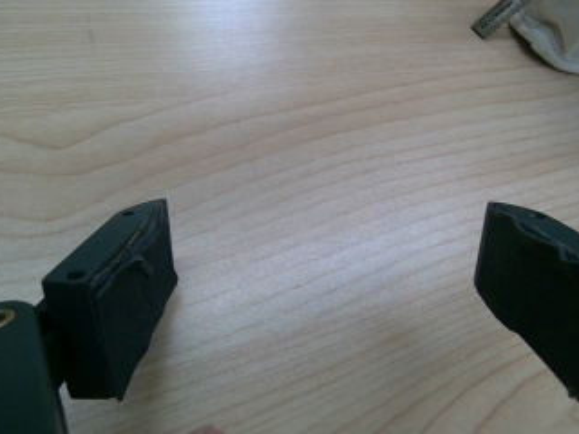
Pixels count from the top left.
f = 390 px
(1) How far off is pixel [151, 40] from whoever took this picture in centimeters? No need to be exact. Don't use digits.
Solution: Fifteen centimetres.
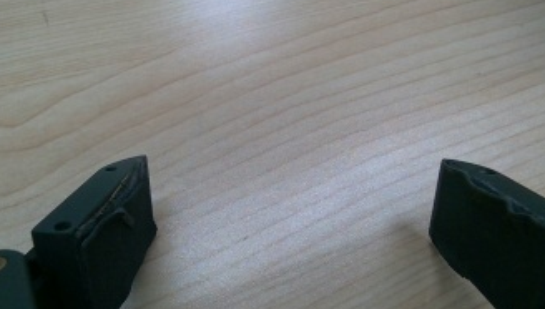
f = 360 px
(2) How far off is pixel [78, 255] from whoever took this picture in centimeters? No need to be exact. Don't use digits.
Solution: Six centimetres.
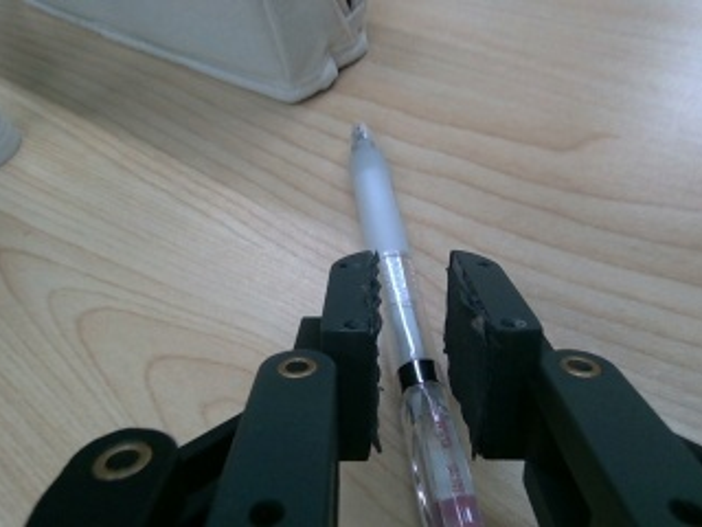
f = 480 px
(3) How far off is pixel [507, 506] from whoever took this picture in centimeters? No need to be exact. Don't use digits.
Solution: Nine centimetres.
